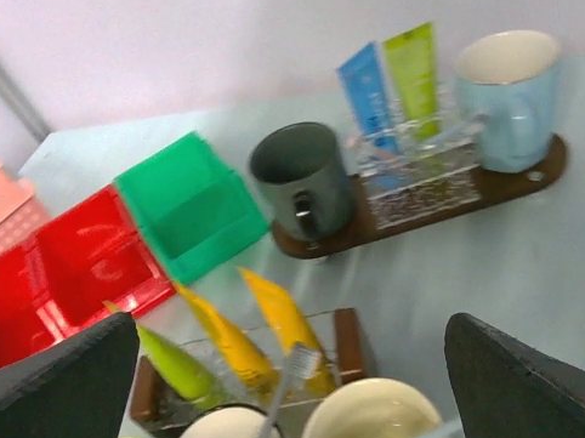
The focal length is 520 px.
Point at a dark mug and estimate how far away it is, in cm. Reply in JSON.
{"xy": [306, 187], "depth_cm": 47.0}
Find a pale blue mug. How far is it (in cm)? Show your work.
Location: (506, 66)
Endpoints: (507, 32), (507, 172)
Apparent size = 172 - 32 = 140 px
Physical size ≈ 12.4 cm
Depth = focal length × physical size / apparent size = 520 × 12.4 / 140 = 46.1 cm
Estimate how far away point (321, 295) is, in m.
0.514
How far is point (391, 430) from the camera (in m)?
0.364
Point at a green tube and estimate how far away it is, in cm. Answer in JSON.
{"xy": [409, 49], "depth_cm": 44.6}
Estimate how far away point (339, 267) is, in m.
0.530
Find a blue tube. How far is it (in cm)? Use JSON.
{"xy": [359, 72], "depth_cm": 45.0}
